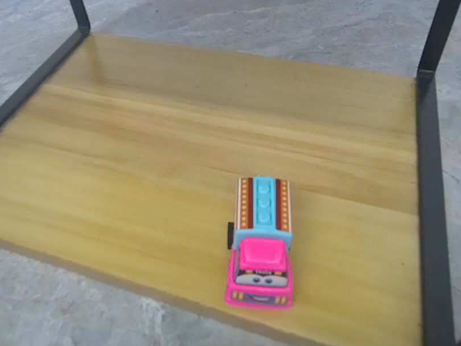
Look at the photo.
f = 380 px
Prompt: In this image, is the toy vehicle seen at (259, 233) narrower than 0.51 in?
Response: nope

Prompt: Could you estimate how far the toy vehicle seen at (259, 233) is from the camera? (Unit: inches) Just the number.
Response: 6.5

